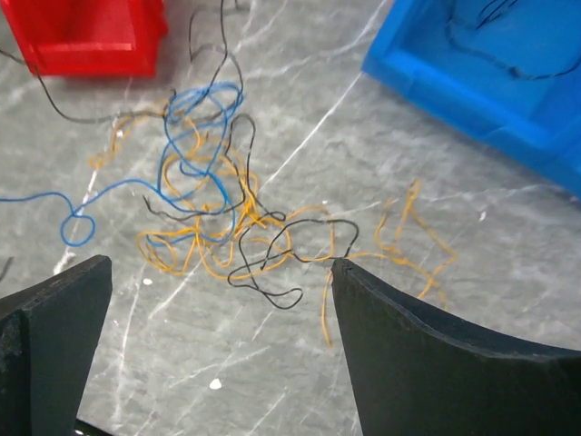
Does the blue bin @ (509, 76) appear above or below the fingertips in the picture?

Above

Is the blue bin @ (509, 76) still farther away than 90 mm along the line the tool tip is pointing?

Yes

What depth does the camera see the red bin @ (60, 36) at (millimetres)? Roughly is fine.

382 mm

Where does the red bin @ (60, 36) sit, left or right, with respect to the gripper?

Left

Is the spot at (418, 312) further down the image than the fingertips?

Yes

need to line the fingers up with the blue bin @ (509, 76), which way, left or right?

Right

